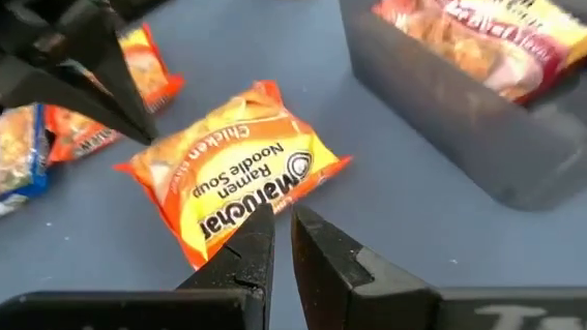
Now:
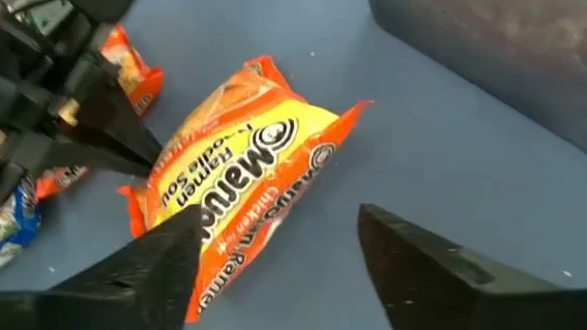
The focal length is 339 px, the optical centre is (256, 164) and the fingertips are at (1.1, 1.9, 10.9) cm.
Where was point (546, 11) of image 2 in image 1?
[460, 85]
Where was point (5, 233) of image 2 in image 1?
[18, 184]
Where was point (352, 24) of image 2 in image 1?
[336, 74]
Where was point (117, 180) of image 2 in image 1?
[123, 158]
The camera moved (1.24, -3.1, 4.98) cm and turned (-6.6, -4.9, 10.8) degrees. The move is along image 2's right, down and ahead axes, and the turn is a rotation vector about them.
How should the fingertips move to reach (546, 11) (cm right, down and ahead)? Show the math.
Same point in image 1: (460, 85)
Lens distortion: small
With the camera's turn undone = (460, 85) rotated by (6.6, 4.9, -10.8) degrees = (487, -7)
Disparity in x = 487 - 546 = -59 px
Pixels from centre = 487 - 256 = 231 px
Depth = (focal length · move right - pixels from centre · move ahead) / disparity = (339 · 1.24 - 231 · 4.98) / (-59) = (420.36 - 1150.38) / (-59) = -730.02 / (-59) = 12.4 cm
Right of the camera ≈ 10.8 cm
Down from the camera ≈ -5.6 cm
From the fingertips = (right, down, depth) - fingertips = (10.8, -5.6, 12.4) - (1.1, 1.9, 10.9) = (9.7, -7.5, 1.5) cm
Would closing now pinch that exact spot? no
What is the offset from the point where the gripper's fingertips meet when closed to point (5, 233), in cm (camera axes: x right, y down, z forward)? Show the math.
Same point in image 1: (18, 184)
Lens distortion: small
With the camera's turn undone = (18, 184) rotated by (6.6, 4.9, -10.8) degrees = (64, 184)
Disparity in x = 64 - 5 = 59 px
Pixels from centre = 64 - 256 = -192 px
Depth = (focal length · move right - pixels from centre · move ahead) / disparity = (339 · 1.24 - (-192) · 4.98) / 59 = (420.36 - (-956.16)) / 59 = 1376.52 / 59 = 23.3 cm
Right of the camera ≈ -17.5 cm
Down from the camera ≈ 4.9 cm
From the fingertips = (right, down, depth) - fingertips = (-17.5, 4.9, 23.3) - (1.1, 1.9, 10.9) = (-18.6, 3.0, 12.4) cm
Would closing now pinch that exact spot? no
